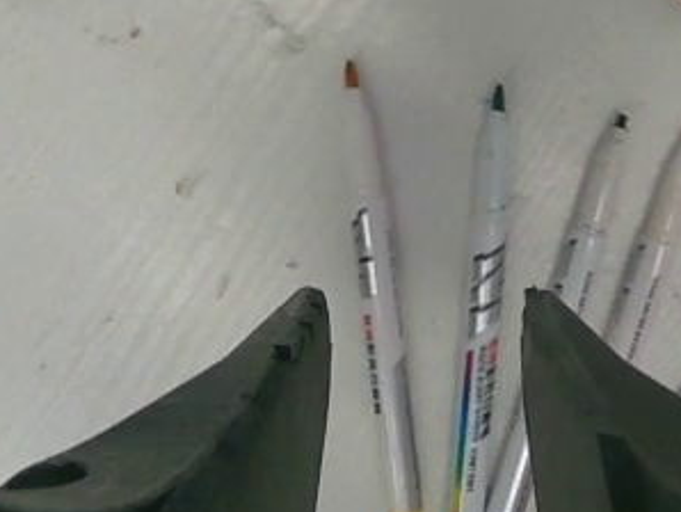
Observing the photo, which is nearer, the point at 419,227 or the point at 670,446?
the point at 670,446

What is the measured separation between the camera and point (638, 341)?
0.24 meters

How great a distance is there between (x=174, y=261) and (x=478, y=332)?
8.6 centimetres

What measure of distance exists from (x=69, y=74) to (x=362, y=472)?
0.14m

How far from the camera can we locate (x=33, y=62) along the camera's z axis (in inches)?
9.53

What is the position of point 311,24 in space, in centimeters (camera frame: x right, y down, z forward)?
(-0.7, -6.1, 23.3)

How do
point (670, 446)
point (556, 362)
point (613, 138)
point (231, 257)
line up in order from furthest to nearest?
point (231, 257) > point (613, 138) > point (556, 362) > point (670, 446)

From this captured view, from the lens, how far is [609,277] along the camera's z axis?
9.56 inches

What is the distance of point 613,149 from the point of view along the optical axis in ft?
0.75

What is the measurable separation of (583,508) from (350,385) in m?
0.17

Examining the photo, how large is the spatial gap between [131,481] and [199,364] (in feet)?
0.62

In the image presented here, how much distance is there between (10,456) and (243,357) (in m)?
0.19

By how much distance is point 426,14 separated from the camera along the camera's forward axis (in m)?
0.23

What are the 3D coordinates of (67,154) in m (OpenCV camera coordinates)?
(-0.073, -0.028, 0.248)

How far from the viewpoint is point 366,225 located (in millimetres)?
245

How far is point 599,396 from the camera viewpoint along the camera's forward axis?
0.311 ft

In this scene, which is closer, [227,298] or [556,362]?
[556,362]

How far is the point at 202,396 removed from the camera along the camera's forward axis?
0.10 m

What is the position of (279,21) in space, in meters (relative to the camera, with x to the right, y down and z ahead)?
(-0.016, -0.062, 0.233)

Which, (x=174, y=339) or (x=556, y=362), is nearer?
(x=556, y=362)

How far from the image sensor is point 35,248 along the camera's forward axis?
25.6 cm

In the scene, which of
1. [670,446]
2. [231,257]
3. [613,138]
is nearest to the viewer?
[670,446]

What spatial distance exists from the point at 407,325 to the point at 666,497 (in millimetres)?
188
